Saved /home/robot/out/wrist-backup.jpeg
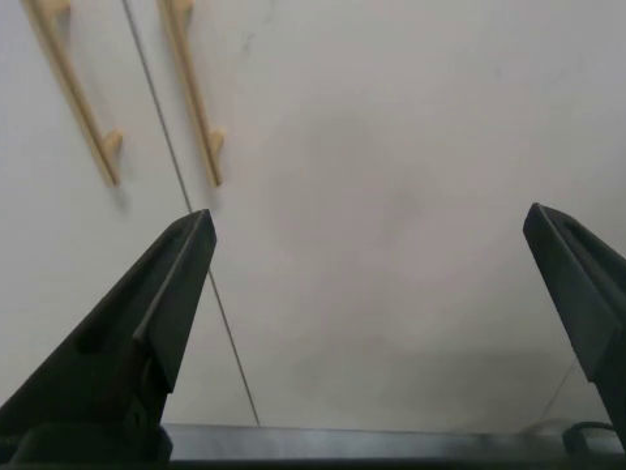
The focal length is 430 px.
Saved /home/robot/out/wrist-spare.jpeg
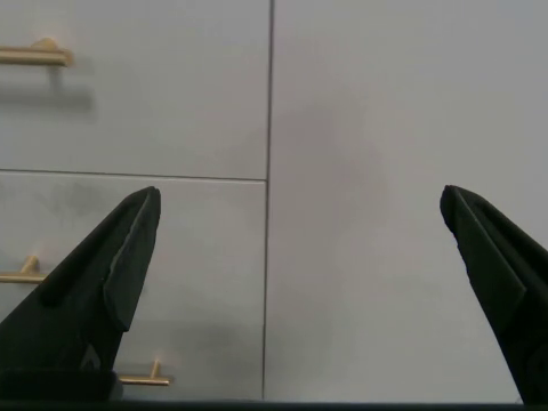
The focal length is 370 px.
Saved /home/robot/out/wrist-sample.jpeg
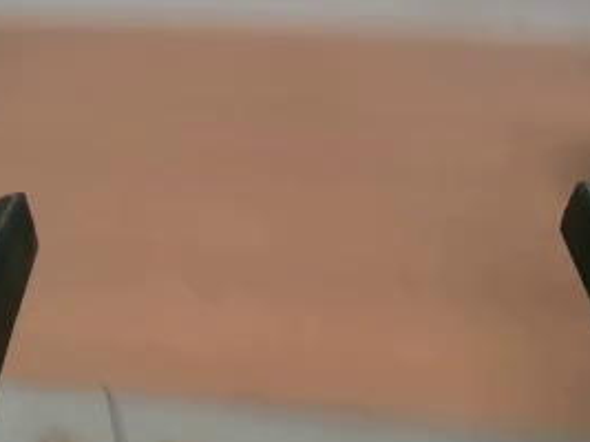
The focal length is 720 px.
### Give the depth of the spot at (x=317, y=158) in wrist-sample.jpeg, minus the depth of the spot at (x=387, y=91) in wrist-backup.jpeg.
34.7 cm

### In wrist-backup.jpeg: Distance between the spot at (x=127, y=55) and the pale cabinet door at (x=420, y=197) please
22.6 cm

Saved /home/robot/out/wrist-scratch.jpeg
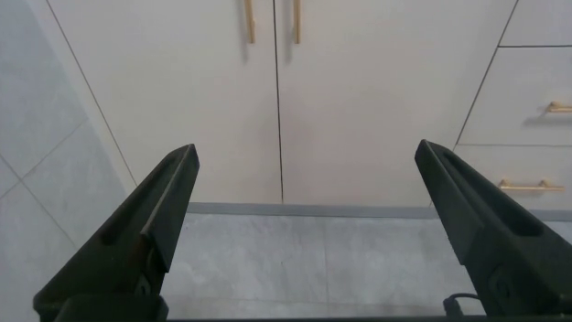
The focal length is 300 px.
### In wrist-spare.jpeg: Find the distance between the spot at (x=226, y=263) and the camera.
40.1 cm

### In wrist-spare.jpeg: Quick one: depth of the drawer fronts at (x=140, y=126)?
28.8 cm

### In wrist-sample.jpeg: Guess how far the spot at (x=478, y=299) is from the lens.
47.9 cm

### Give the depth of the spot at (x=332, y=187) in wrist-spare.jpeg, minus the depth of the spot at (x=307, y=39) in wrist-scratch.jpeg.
-21.7 cm

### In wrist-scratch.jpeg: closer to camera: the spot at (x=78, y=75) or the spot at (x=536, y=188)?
the spot at (x=78, y=75)

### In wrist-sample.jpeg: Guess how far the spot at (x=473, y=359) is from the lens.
43.4 cm

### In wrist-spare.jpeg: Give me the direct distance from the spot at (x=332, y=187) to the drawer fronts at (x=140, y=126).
16.6 cm

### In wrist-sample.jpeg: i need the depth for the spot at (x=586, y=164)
62.5 cm

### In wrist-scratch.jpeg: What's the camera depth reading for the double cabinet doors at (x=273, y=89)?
61.7 cm

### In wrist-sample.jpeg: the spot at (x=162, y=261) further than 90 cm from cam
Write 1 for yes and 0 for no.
0

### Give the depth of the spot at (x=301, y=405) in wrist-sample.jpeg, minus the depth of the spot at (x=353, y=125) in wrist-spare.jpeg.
11.9 cm

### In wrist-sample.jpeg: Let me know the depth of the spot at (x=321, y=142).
64.4 cm

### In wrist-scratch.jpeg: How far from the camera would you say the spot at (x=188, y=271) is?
84.4 cm

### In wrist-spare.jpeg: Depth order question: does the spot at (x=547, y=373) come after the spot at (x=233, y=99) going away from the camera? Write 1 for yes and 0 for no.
0

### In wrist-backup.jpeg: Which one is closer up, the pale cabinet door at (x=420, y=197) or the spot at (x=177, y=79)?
the spot at (x=177, y=79)

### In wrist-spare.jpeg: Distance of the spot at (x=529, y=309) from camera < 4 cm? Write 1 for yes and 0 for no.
0

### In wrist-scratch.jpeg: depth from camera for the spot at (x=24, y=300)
52.8 cm

